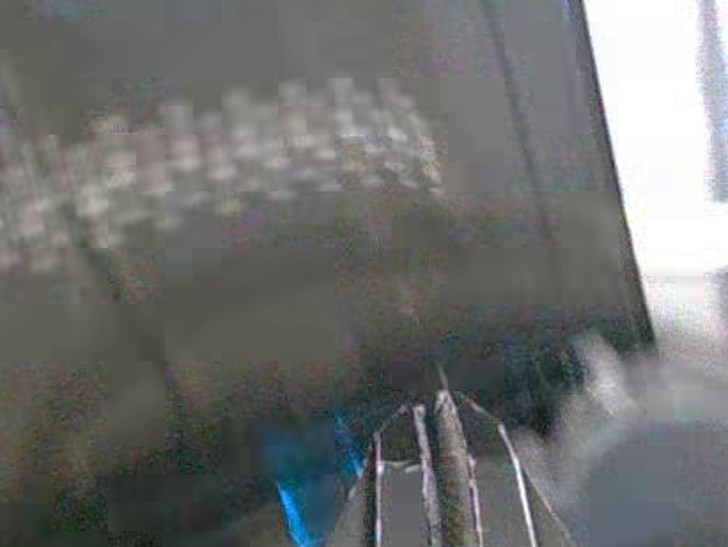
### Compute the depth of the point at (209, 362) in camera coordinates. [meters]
Around 0.255 m.

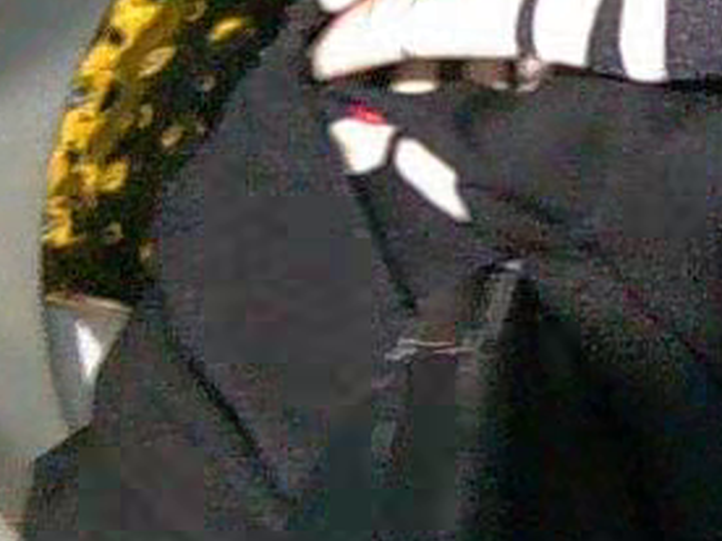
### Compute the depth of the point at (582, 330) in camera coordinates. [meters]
Around 0.103 m.

